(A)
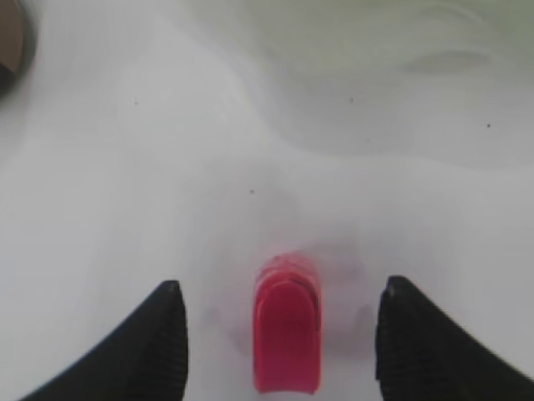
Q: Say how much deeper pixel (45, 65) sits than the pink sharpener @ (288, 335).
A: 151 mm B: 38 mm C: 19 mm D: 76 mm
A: B: 38 mm
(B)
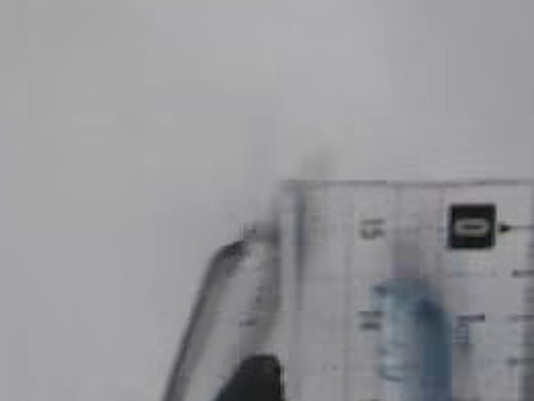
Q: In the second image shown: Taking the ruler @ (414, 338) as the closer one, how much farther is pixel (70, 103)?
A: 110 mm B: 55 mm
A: A: 110 mm
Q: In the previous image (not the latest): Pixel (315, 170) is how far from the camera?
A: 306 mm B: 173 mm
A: B: 173 mm
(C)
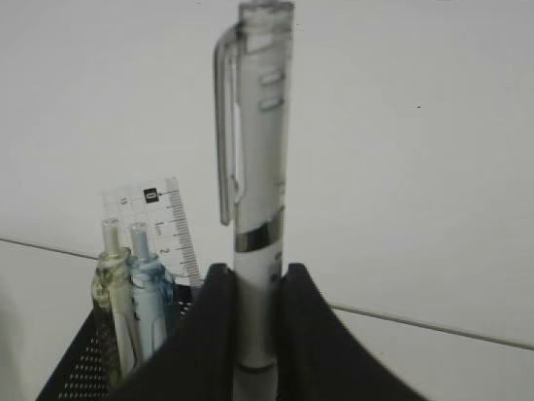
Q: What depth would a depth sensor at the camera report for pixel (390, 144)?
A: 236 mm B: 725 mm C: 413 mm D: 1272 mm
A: C: 413 mm
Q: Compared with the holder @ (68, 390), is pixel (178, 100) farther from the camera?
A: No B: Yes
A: B: Yes
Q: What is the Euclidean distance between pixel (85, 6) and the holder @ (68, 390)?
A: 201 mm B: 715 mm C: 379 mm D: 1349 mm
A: B: 715 mm
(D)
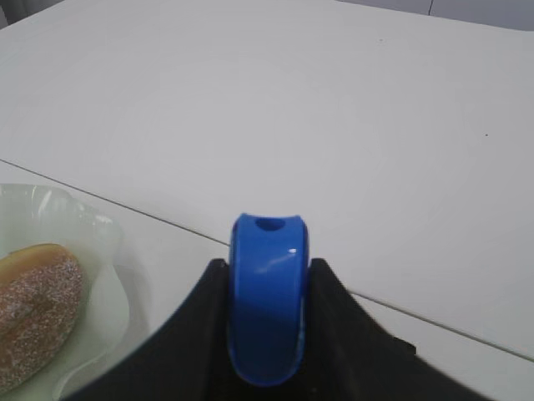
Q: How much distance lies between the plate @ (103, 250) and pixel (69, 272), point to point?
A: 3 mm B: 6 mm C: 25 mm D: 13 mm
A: C: 25 mm
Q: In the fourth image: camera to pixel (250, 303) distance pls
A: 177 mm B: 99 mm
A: B: 99 mm
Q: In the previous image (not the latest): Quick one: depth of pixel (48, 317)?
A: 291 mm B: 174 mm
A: A: 291 mm
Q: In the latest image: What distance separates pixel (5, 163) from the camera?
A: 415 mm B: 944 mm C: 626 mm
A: A: 415 mm
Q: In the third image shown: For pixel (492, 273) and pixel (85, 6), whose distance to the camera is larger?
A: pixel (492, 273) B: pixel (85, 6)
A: B: pixel (85, 6)
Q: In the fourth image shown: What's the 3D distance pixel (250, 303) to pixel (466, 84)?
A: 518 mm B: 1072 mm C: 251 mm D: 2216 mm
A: A: 518 mm
